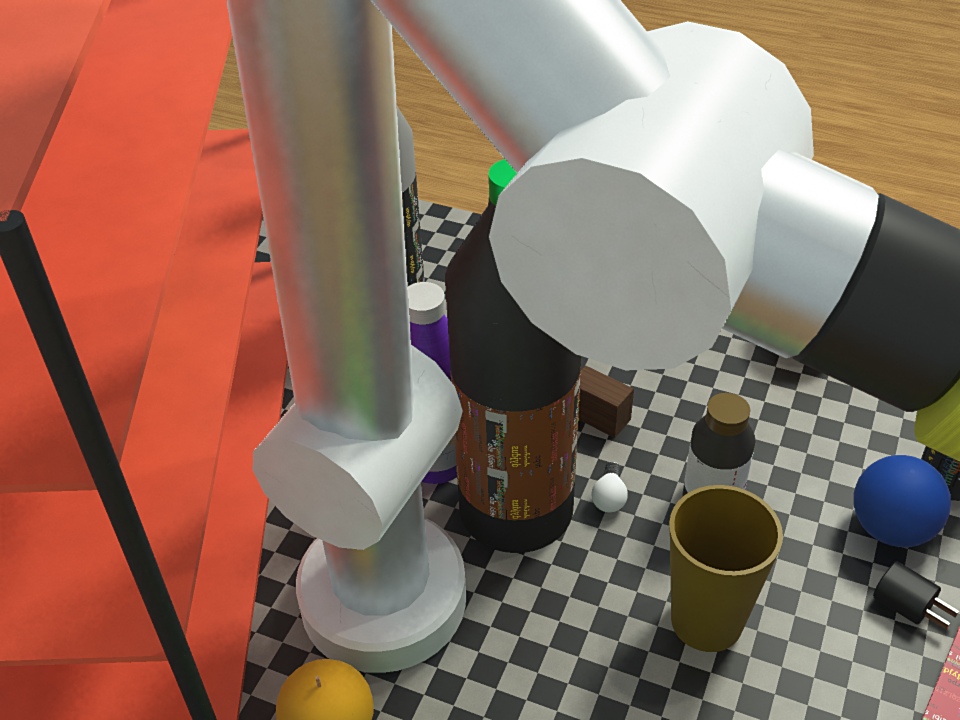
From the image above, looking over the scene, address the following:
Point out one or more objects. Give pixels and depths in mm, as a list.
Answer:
- cup (724, 544): 786 mm
- bottle (508, 402): 738 mm

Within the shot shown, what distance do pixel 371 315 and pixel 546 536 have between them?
0.319m

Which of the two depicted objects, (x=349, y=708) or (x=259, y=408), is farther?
(x=259, y=408)

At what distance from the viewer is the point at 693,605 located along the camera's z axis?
2.461ft

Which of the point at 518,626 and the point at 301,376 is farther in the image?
the point at 518,626

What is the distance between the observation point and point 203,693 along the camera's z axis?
2.129 feet

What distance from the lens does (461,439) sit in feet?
2.610

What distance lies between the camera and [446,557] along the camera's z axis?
2.653 feet

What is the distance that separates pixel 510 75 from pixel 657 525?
535mm

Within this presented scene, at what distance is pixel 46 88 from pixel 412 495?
0.337m

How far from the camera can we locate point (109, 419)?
1.792ft

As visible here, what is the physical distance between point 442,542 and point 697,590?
18.7 centimetres

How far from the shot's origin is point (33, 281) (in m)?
0.428

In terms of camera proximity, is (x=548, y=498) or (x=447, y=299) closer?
(x=447, y=299)

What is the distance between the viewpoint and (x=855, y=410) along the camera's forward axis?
94.4 cm

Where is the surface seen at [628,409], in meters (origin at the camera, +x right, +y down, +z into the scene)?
(0.120, 0.040, 0.927)

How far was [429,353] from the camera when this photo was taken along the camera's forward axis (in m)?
0.810

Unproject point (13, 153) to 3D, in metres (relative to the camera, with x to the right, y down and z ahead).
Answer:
(-0.181, -0.080, 0.445)
